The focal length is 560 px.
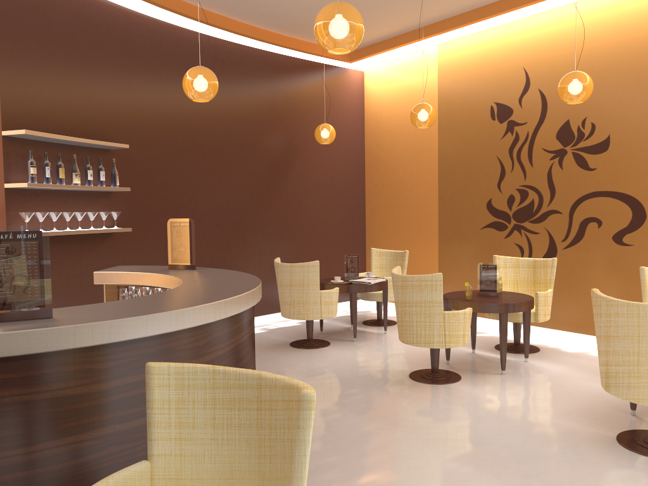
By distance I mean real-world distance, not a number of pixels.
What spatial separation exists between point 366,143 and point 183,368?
744 centimetres

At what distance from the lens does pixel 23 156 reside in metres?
5.00

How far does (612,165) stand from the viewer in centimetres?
611

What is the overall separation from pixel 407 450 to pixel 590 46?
501 cm

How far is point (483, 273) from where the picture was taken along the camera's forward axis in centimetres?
566

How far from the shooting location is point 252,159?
7.69m

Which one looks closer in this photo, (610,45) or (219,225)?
(610,45)

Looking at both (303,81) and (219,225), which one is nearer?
(219,225)

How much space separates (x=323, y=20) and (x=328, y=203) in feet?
18.1

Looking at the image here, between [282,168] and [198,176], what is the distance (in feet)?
4.78

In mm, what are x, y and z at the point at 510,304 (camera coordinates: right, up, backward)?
(1737, -573, -5211)

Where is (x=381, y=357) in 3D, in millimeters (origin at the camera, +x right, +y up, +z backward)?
(612, -1213, -5928)

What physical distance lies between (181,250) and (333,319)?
3.89 m

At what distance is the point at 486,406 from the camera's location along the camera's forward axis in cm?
442

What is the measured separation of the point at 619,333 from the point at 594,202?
3.22 meters

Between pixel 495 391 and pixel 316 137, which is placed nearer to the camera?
pixel 495 391

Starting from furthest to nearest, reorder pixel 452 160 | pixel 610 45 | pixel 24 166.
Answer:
pixel 452 160, pixel 610 45, pixel 24 166

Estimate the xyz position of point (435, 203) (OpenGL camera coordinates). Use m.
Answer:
(1.59, 0.57, -8.06)

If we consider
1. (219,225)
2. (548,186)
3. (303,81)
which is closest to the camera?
(548,186)

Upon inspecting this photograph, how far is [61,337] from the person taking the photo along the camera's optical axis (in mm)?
2309

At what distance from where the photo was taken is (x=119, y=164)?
19.9ft

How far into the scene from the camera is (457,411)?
4339mm

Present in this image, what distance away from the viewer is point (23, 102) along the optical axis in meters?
4.99
